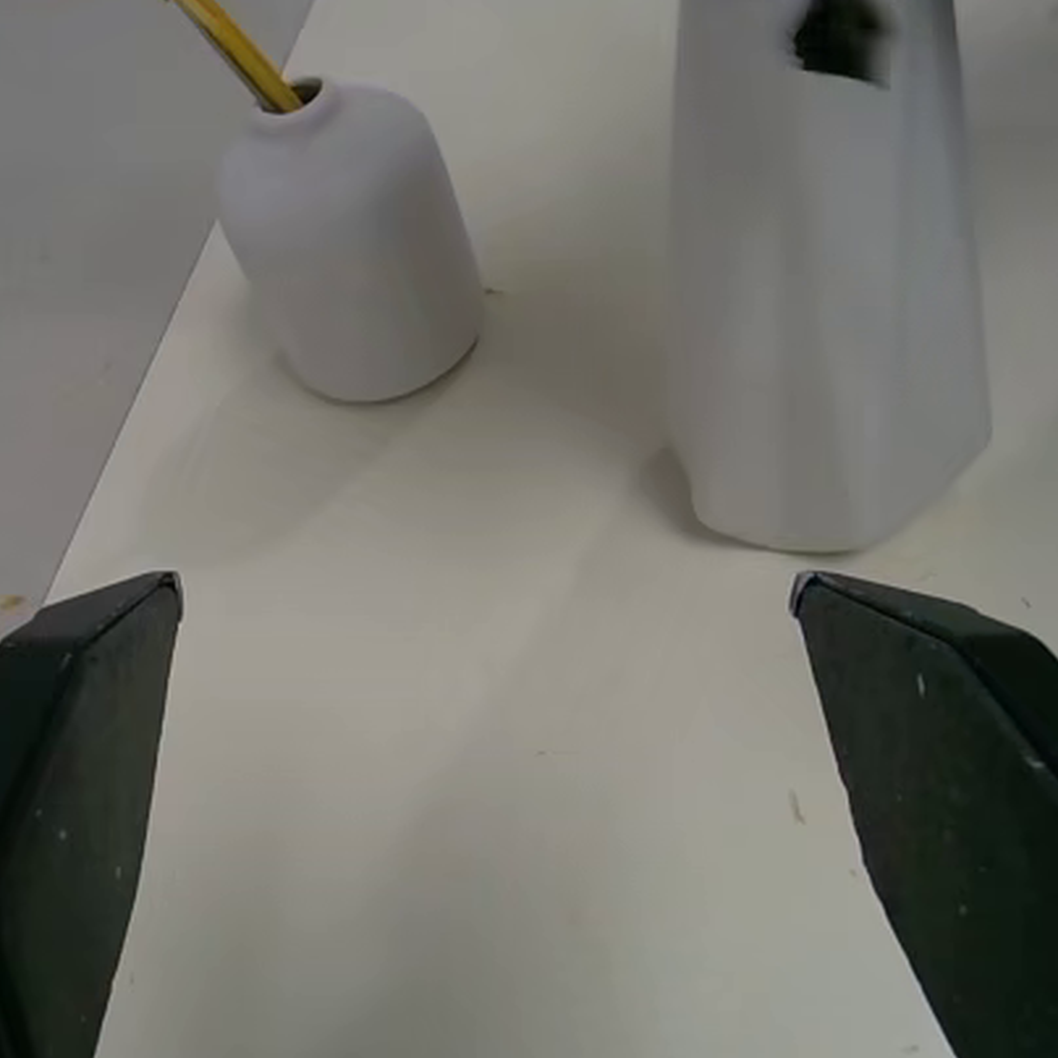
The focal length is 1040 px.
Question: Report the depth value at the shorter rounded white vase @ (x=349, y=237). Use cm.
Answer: ~31.2 cm

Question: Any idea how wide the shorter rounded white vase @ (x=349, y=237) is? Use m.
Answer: ~0.073 m

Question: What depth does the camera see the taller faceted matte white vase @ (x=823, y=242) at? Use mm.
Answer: ~210 mm

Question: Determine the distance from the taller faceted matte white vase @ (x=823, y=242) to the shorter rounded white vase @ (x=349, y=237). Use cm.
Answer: ~14.7 cm

